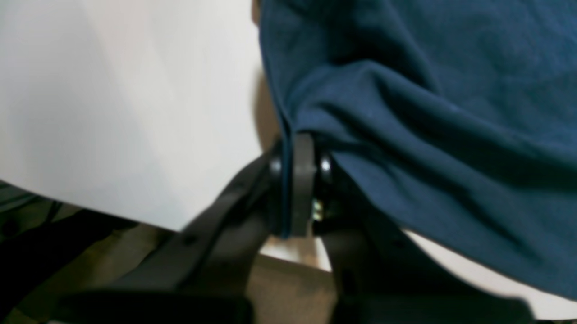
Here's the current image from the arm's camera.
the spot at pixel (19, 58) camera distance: 10.6 cm
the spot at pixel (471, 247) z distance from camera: 11.8 cm
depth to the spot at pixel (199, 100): 10.6 cm
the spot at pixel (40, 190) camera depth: 11.6 cm
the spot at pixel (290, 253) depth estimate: 12.0 cm
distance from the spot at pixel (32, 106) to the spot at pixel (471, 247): 21.6 cm
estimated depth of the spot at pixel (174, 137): 10.9 cm
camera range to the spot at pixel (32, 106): 10.9 cm
